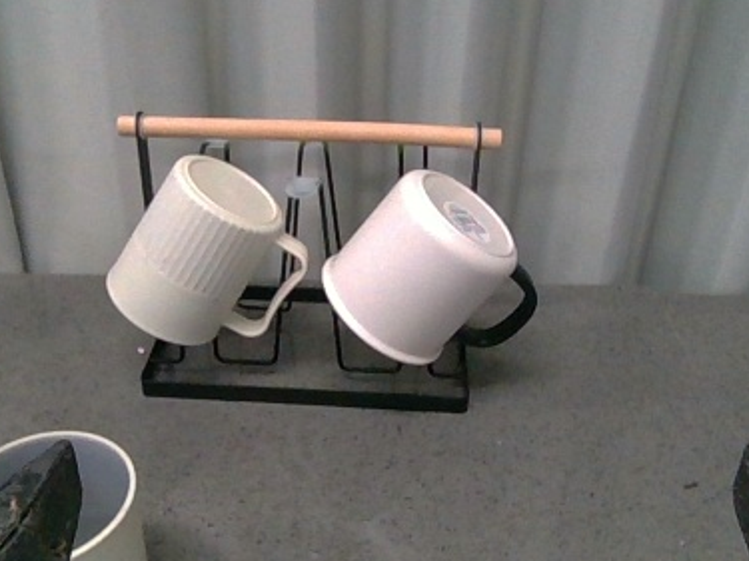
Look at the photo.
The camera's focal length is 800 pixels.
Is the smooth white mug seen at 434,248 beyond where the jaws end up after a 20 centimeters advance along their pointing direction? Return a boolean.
true

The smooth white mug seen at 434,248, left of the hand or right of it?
right

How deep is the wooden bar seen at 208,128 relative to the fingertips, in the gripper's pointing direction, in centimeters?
42.4 centimeters

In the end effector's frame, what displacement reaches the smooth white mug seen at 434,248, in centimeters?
right: 5.1 centimeters, then down: 13.7 centimeters, then forward: 32.1 centimeters

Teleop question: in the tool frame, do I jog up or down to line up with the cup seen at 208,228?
down

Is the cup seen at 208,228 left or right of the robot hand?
left

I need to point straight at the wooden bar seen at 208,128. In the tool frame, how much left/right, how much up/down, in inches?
left: 3.4 inches, then down: 4.1 inches

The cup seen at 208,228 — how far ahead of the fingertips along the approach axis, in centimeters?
33.9 centimeters

